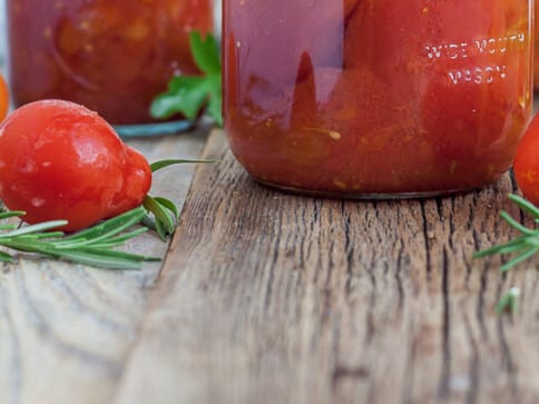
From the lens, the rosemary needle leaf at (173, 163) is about 64 cm away.
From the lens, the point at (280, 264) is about 60 cm away.
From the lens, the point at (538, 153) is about 63 cm away.
